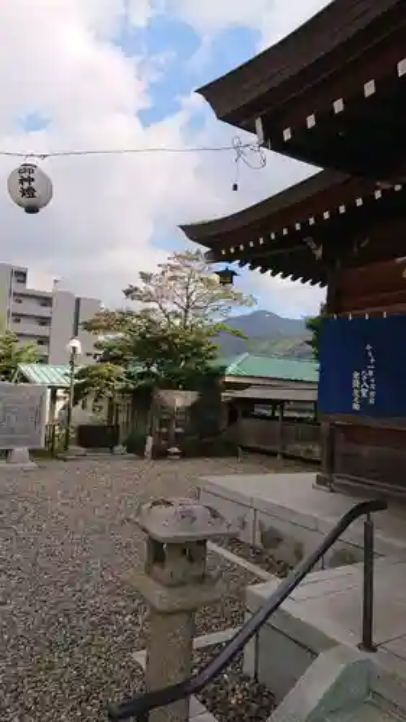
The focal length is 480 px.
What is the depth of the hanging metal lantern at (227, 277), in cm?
663.7
